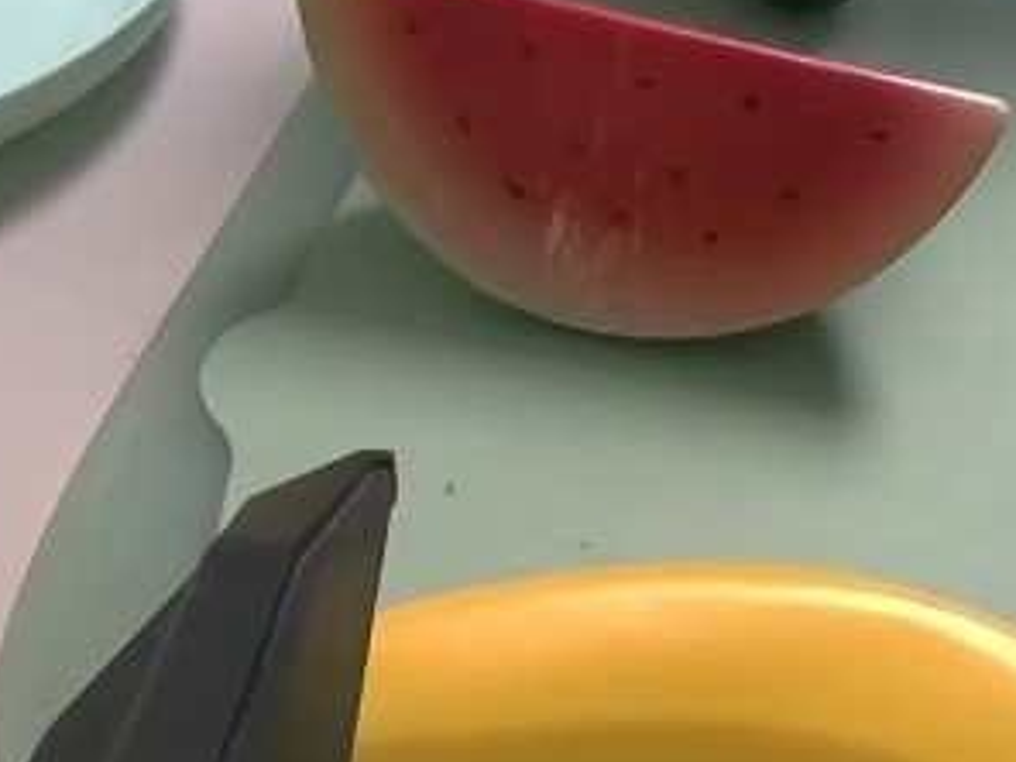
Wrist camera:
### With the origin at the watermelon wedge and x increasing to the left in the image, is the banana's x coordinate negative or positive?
Negative

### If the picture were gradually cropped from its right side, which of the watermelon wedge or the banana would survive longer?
The watermelon wedge

